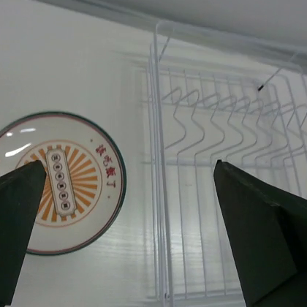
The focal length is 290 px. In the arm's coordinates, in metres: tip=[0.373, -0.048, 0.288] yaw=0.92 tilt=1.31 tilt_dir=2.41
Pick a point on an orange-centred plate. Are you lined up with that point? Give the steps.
Orange-centred plate: at (53, 180)
Where the gripper would land if it went straight down: (77, 227)
Error right in the picture: about -0.039 m
Error up in the picture: about 0.063 m
Picture right, in the arm's axes = (cos(yaw), sin(yaw)) = (cos(0.92), sin(0.92)) = (0.606, 0.796)
Picture up, in the arm's axes = (-sin(yaw), cos(yaw)) = (-0.796, 0.606)
Move = error right * picture right + error up * picture up = -0.039 * (0.606, 0.796) + 0.063 * (-0.796, 0.606) = (-0.074, 0.007) m
Target = tip + move = (0.373, -0.048) + (-0.074, 0.007) = (0.299, -0.041) m
Distance to move = sqrt((-0.074)^2 + 0.007^2) = 0.074 m
Lined up (within 0.02 m)? 0.074 >= 0.02, so no
